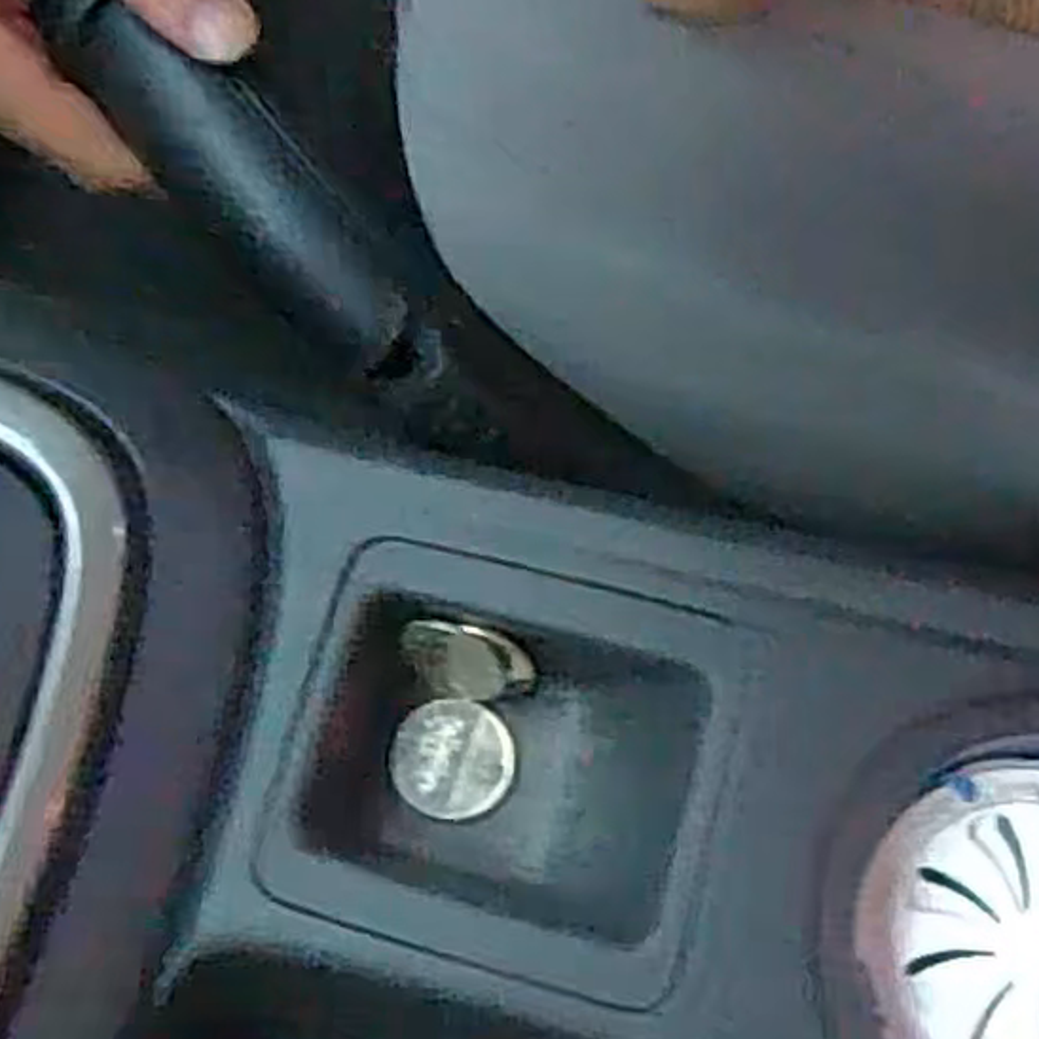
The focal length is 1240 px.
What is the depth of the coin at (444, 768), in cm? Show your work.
Opposite edges: (388, 760), (517, 760)
Physical span ≈ 2.7 cm
Span in pixels = 517 - 388 = 129 px
Depth = focal length * physical span / span in pixels = 1240 * 2.7 / 129 = 26.0 cm
